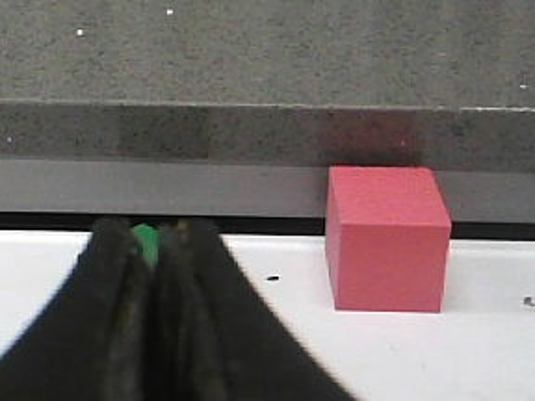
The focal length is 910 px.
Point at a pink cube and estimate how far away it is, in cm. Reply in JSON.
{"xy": [389, 225], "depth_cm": 49.7}
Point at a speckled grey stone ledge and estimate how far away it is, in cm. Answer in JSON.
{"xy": [532, 25], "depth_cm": 65.5}
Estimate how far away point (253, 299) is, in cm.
9.9
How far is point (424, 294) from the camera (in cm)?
51.6
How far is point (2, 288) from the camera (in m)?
0.547
